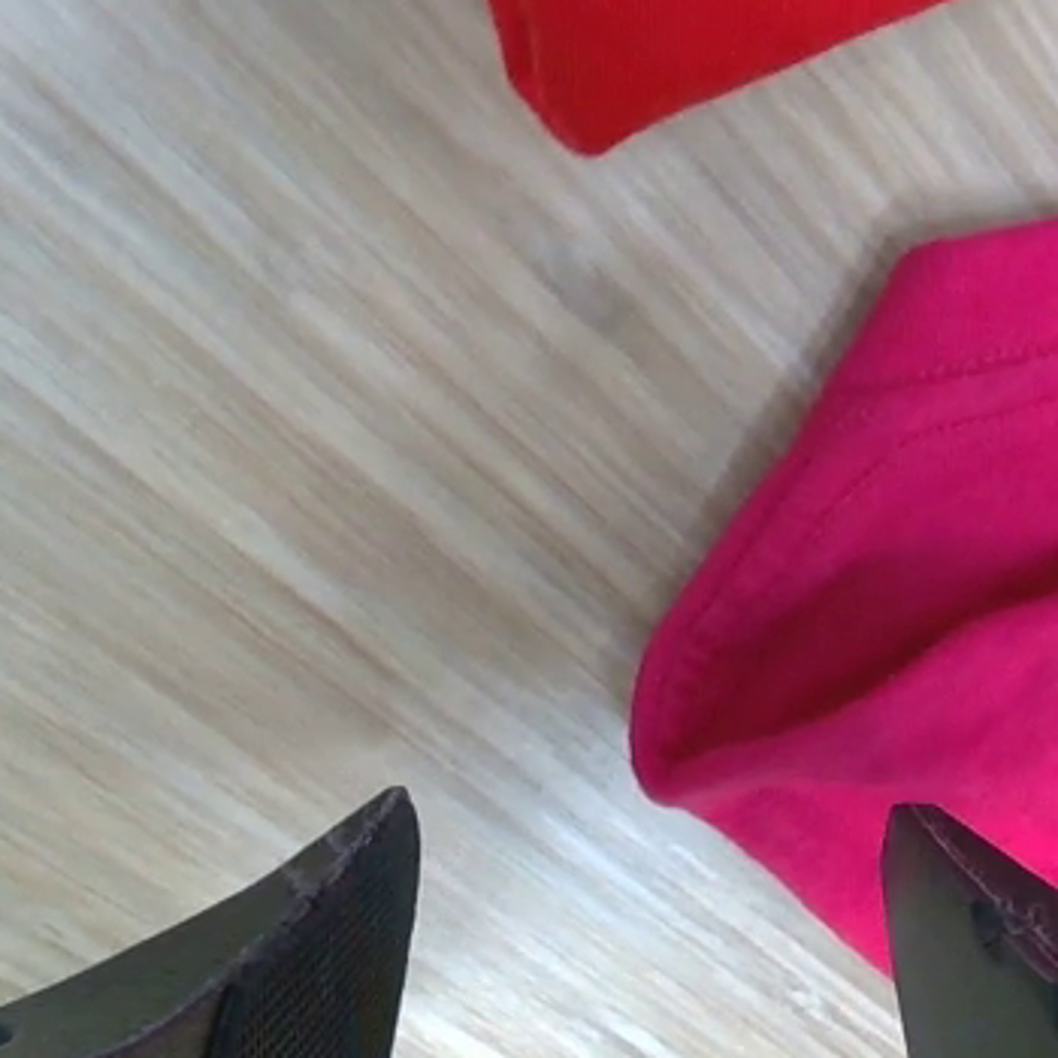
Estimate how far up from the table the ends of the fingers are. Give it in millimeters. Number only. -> 24
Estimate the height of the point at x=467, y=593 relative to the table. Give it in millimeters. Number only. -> 0
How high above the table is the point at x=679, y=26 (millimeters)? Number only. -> 27
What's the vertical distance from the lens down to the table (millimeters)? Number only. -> 152
